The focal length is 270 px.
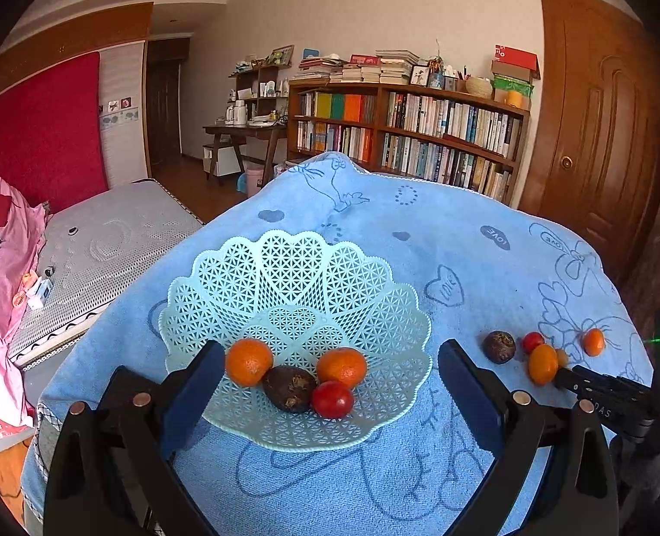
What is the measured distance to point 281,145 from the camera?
6.732ft

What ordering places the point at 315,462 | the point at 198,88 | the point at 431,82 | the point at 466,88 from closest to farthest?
the point at 315,462 → the point at 466,88 → the point at 431,82 → the point at 198,88

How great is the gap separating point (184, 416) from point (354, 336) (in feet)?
0.650

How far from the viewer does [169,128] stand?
159.80 inches

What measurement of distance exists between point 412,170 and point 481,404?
4.951 feet

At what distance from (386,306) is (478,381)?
0.177 meters

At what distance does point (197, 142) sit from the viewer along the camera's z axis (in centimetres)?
373.2

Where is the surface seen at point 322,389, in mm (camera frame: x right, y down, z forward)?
(-5, 83, 169)

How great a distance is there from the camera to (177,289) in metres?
0.194

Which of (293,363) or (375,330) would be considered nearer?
(293,363)

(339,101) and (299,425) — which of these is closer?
(299,425)

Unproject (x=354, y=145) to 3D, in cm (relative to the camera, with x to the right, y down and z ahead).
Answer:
(15.6, -79.6, 159.7)

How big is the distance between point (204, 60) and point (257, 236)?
14.688 feet

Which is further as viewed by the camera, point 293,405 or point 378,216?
point 378,216

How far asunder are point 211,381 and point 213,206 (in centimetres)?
250.8

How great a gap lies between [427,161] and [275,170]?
1.266m

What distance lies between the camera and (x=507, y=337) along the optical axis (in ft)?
0.763

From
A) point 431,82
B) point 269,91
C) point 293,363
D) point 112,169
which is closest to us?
point 293,363

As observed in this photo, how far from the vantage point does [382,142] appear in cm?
144.7

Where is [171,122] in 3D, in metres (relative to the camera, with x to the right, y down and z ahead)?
(-3.158, -2.914, 4.031)

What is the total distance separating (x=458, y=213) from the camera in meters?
0.500

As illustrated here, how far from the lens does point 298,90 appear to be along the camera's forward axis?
168.4cm

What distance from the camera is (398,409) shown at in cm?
14.9
